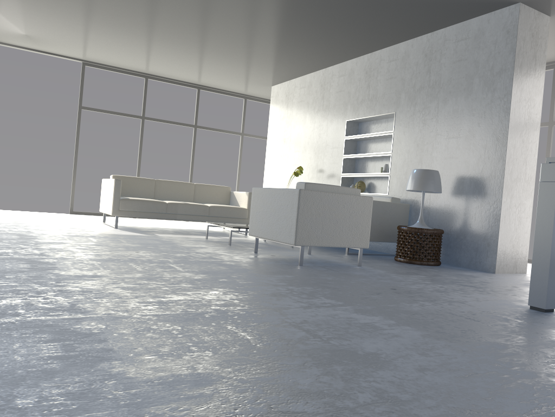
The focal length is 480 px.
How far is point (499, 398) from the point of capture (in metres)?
1.28

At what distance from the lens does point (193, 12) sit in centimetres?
535

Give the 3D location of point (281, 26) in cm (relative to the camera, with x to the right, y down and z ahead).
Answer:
(5, -209, 553)

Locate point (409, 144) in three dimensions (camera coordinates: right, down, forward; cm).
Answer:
(151, -73, 548)

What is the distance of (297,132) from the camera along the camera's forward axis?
758 cm

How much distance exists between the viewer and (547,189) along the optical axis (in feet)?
8.71

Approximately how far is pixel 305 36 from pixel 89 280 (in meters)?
4.37

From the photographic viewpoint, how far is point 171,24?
18.9 feet

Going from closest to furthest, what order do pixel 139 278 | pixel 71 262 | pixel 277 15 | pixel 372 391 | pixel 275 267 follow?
pixel 372 391
pixel 139 278
pixel 71 262
pixel 275 267
pixel 277 15

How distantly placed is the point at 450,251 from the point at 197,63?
186 inches

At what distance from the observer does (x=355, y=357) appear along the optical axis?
153 centimetres

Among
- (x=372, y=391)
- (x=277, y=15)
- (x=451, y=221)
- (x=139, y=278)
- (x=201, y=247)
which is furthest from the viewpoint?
(x=277, y=15)

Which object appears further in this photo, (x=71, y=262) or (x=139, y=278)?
(x=71, y=262)

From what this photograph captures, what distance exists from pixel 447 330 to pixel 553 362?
1.38ft

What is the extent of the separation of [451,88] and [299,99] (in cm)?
300

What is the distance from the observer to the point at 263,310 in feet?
6.79

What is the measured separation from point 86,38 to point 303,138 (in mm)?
3377

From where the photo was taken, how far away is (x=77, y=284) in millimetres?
2288

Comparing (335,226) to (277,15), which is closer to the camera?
(335,226)

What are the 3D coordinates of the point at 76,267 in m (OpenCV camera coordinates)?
(-1.15, 0.34, 2.74)

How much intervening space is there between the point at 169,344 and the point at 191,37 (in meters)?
5.43

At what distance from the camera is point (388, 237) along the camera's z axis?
17.2ft
